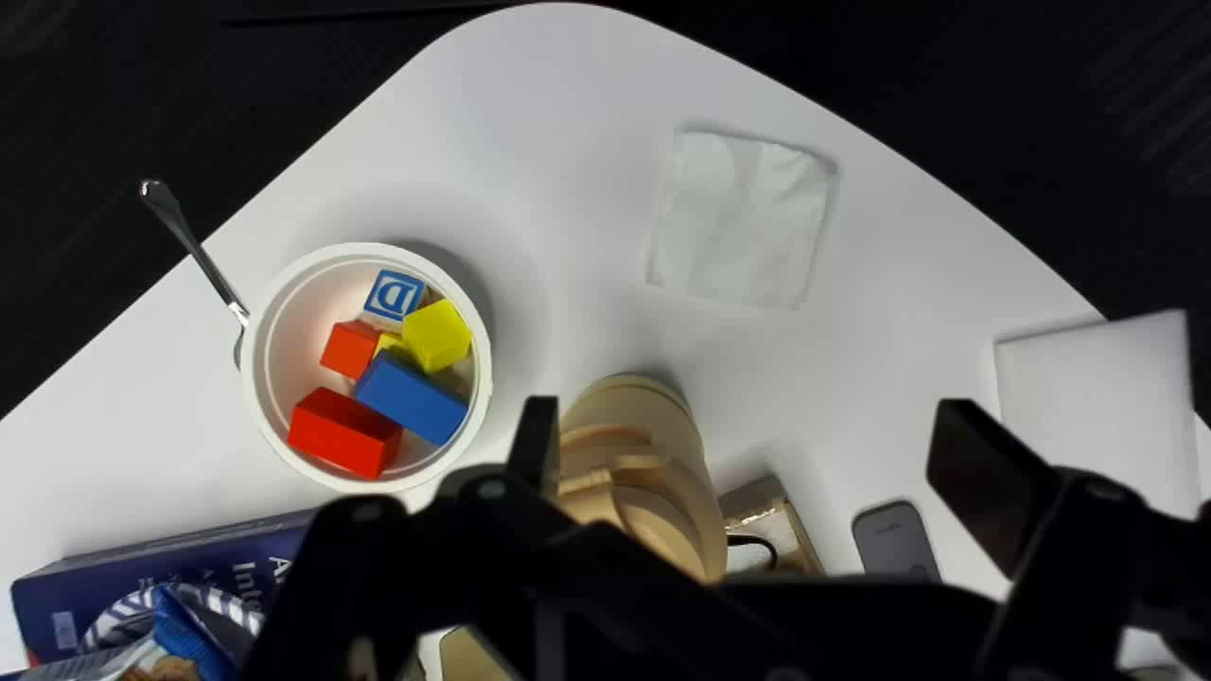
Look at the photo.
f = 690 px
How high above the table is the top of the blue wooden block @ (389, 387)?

1.9 inches

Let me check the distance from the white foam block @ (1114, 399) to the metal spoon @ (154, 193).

26.4 inches

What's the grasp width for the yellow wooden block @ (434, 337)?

1.7 inches

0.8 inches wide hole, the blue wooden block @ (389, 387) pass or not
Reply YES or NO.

NO

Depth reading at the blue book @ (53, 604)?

18.4 inches

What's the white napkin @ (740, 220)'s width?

4.2 inches

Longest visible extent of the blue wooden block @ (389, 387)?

2.6 inches

